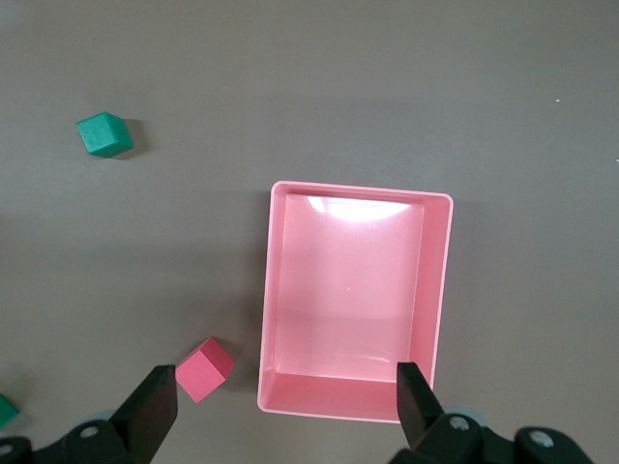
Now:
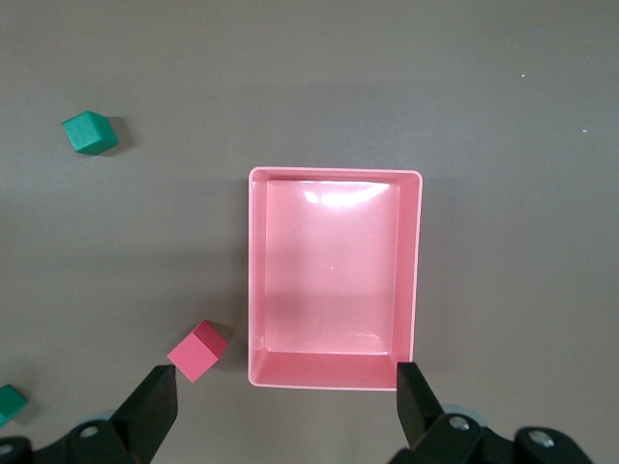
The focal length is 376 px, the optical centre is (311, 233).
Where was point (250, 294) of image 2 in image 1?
[265, 313]
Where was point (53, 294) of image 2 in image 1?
[54, 300]
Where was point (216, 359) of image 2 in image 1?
[222, 379]
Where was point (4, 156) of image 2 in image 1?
[14, 153]
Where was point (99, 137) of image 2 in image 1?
[114, 140]
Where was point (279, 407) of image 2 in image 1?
[284, 432]
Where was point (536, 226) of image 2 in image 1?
[563, 256]
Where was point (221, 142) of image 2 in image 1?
[242, 152]
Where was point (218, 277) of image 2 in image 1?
[229, 292]
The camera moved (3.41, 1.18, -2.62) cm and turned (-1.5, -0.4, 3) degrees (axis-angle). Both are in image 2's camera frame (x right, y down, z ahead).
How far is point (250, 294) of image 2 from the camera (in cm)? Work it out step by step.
Same point in image 1: (265, 313)
Lens distortion: small
With the camera's turn undone = (265, 313) rotated by (1.5, 0.4, -3) degrees = (272, 305)
Shift in x = 272 - 250 = 22 px
Pixels from centre = 272 - 311 = -39 px
Depth = (focal length × move right - pixels from centre × move ahead) / shift = (376 × 3.41 - (-39) × (-2.62)) / 22 = (1282.16 - 102.18) / 22 = 1179.98 / 22 = 53.6 cm
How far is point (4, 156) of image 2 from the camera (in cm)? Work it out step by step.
Same point in image 1: (14, 153)
Lens distortion: small
With the camera's turn undone = (14, 153) rotated by (1.5, 0.4, -3) degrees = (13, 159)
Shift in x = 13 - 4 = 9 px, too small to triangulate
Depth by eye ≈ 62.3 cm
